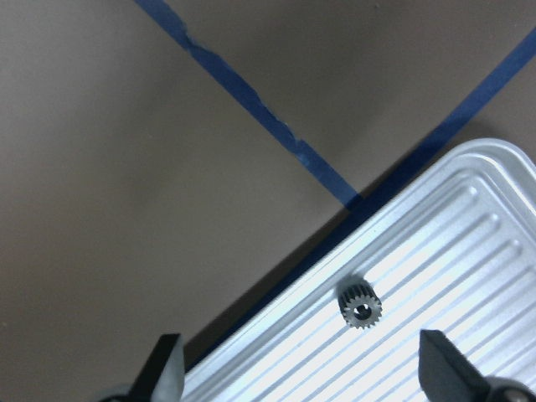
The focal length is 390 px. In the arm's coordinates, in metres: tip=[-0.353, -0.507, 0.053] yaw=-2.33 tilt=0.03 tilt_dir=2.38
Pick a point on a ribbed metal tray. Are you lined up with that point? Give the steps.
Ribbed metal tray: pixel (445, 255)
Spot straight below the gripper: (291, 294)
Gap right in the image ≈ 0.085 m
Gap up in the image ≈ 0.018 m
Image right, in the arm's axes = (cos(yaw), sin(yaw)) = (cos(-2.33), sin(-2.33)) = (-0.688, -0.725)
Image up, in the arm's axes = (-sin(yaw), cos(yaw)) = (0.725, -0.688)
Move = gap right · image right + gap up · image up = 0.085 · (-0.688, -0.725) + 0.018 · (0.725, -0.688) = (-0.045, -0.074) m
Target = tip + move = (-0.353, -0.507) + (-0.045, -0.074) = (-0.398, -0.581) m
Length of the move = √((-0.045)² + (-0.074)²) = 0.087 m
Lined up (within 0.02 m)? 0.087 ≥ 0.02, so no
